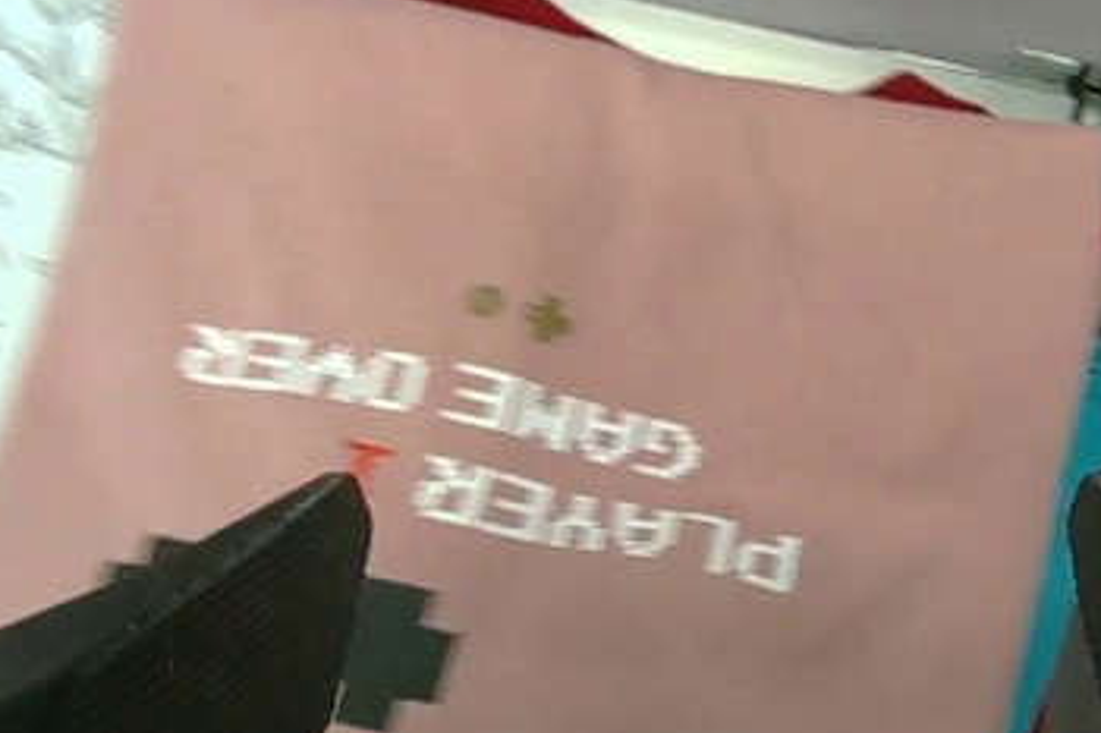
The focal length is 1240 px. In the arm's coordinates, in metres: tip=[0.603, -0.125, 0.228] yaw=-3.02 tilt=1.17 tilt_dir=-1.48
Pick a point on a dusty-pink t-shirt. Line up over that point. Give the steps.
Dusty-pink t-shirt: pixel (637, 331)
Where the gripper would land: (675, 591)
Error right in the picture: about -0.009 m
Error up in the picture: about 0.057 m
Picture right, in the arm's axes = (cos(yaw), sin(yaw)) = (cos(-3.02), sin(-3.02)) = (-0.993, -0.121)
Picture up, in the arm's axes = (-sin(yaw), cos(yaw)) = (0.121, -0.993)
Move = error right * picture right + error up * picture up = -0.009 * (-0.993, -0.121) + 0.057 * (0.121, -0.993) = (0.016, -0.056) m
New position = tip + move = (0.603, -0.125) + (0.016, -0.056) = (0.619, -0.181) m
Distance to move = sqrt(0.016^2 + (-0.056)^2) = 0.058 m
Lined up to begin with (within 0.02 m)? 0.058 >= 0.02, so no
